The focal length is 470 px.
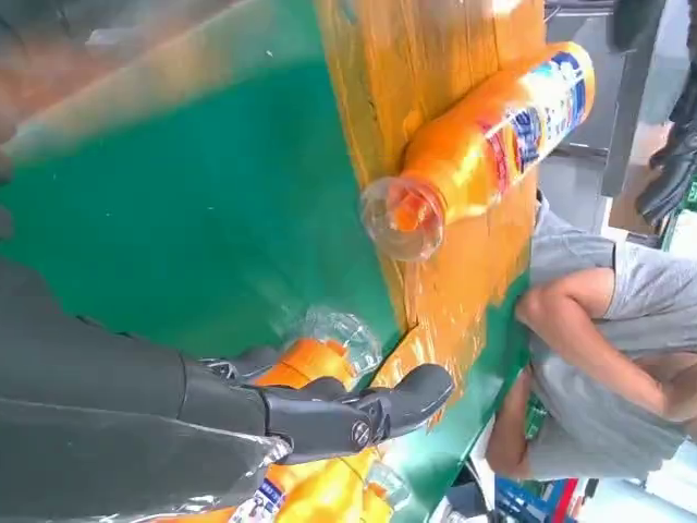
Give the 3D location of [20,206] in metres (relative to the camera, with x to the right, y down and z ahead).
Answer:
(-0.133, -0.022, 0.185)

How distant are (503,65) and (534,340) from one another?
0.570 m

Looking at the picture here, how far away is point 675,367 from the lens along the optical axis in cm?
72.8

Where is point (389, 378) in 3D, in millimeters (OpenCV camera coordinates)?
(41, 120, 482)

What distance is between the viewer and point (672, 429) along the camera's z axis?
30.07 inches

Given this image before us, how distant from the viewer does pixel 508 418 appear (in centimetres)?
89.1

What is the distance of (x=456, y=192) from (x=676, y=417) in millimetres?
607

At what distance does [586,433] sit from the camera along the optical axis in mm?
827

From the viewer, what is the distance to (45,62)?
0.584 ft

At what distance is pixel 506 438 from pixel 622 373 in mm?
270

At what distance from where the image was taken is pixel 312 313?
36.0 centimetres

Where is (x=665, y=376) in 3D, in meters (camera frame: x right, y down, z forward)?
(0.484, 0.176, 0.727)

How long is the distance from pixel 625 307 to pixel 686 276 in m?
0.101

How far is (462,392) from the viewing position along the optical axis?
691 mm

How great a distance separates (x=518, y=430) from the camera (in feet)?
2.931

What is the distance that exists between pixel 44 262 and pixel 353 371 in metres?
0.198

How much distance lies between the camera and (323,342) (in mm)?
326
